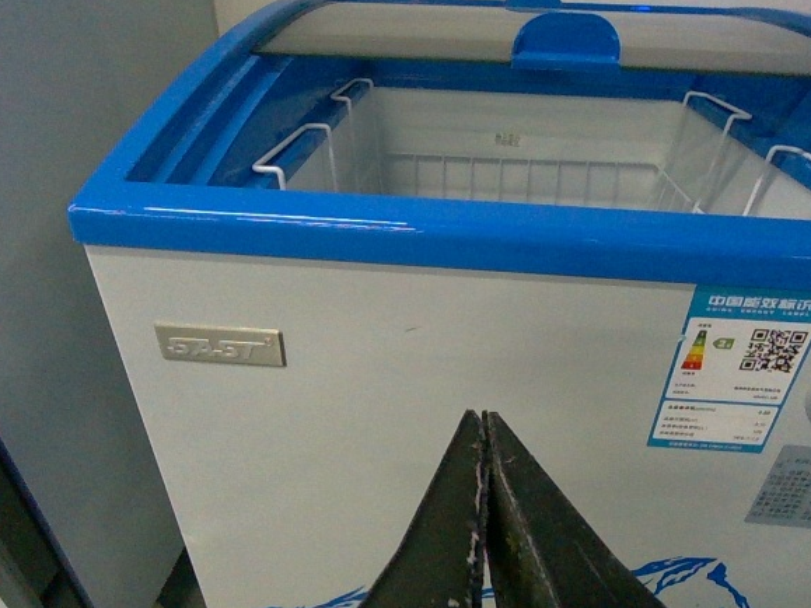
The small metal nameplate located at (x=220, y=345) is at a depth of 0.294 metres.
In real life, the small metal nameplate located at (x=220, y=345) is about 0.068 metres long.
